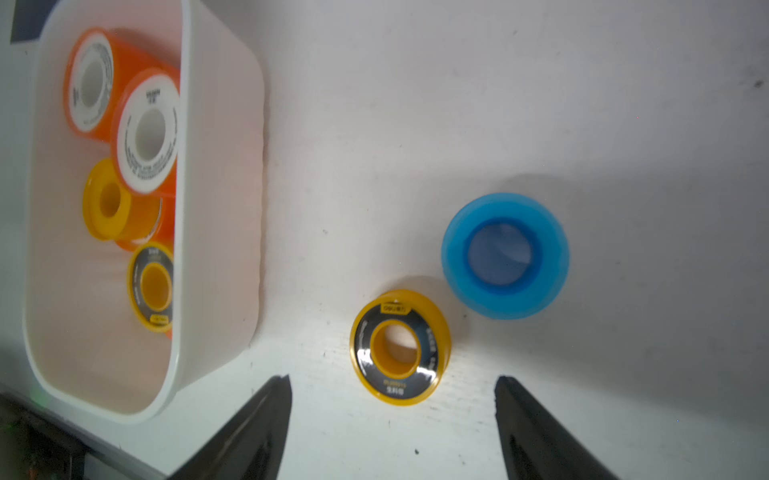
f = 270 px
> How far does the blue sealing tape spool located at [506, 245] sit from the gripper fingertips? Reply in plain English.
Straight-line range from the fingertips to the blue sealing tape spool located at [506, 245]: 92mm.
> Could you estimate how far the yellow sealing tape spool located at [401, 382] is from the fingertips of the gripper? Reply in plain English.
The yellow sealing tape spool located at [401, 382] is located 53mm from the end effector's fingertips.
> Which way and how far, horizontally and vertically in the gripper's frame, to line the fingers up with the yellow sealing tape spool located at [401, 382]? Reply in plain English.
The sideways and vertical offset from the gripper's axis to the yellow sealing tape spool located at [401, 382] is 7mm right and 40mm down.
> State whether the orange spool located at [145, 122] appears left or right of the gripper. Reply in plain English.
To grasp the orange spool located at [145, 122], the jaws have to slide left.
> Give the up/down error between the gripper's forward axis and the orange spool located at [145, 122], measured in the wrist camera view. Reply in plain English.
The TCP, moving up or down in the tool frame to center on the orange spool located at [145, 122], needs to go 73mm up.
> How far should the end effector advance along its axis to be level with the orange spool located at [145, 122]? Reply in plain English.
To be level with the orange spool located at [145, 122], the gripper must still advance 118mm.
